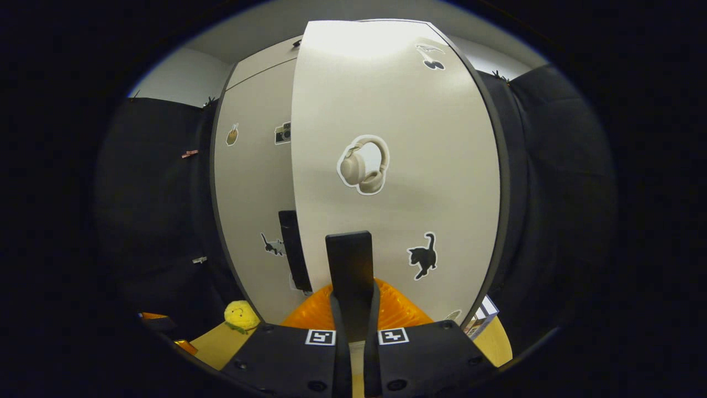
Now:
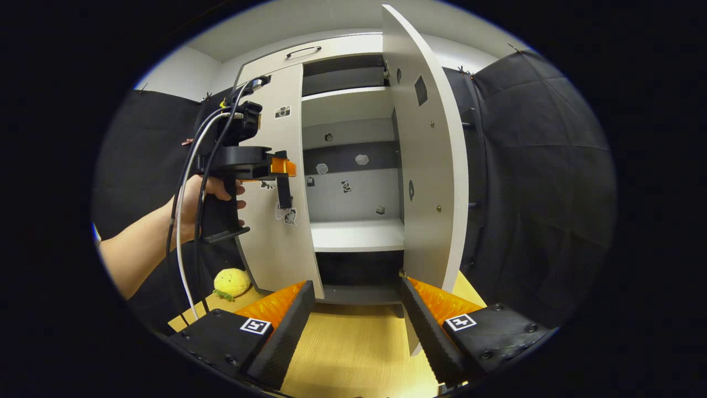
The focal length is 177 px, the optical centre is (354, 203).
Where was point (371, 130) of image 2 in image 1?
hidden
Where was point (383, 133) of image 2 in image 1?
hidden
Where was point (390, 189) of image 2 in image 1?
hidden
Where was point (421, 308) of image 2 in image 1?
on the gripper
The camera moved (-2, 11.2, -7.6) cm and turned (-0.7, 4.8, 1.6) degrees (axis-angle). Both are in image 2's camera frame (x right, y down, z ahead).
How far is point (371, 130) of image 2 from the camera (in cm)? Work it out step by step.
Match in image 1: hidden, so can't triangulate
Depth by eye ≈ 60.5 cm
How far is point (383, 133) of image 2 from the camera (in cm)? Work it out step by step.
Match in image 1: hidden, so can't triangulate
Depth by eye ≈ 60.2 cm
